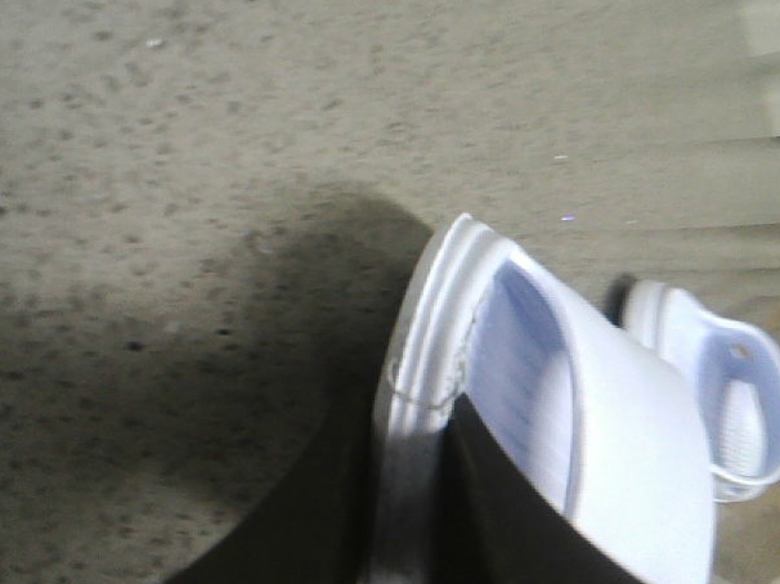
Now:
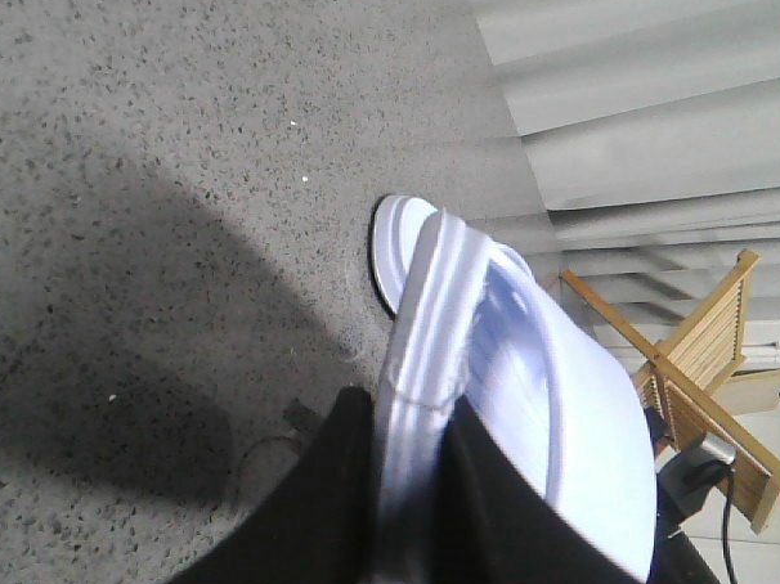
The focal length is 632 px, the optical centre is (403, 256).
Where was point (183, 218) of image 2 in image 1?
hidden
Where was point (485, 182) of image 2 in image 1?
[739, 195]
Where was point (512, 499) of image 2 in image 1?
on the gripper
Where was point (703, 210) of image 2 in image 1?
out of view
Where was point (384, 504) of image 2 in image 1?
moved
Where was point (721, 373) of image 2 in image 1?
out of view
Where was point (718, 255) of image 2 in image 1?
out of view
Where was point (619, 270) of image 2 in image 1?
out of view
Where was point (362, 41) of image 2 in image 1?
[627, 51]
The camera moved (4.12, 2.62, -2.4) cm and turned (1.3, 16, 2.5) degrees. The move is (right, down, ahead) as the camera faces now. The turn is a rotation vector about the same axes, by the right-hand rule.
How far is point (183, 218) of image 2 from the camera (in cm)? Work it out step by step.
Match in image 1: hidden, so can't triangulate
Depth ≈ 23.7 cm
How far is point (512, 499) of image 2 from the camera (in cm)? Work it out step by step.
Match in image 1: it moves with the camera, so can't triangulate
Depth ≈ 7.9 cm
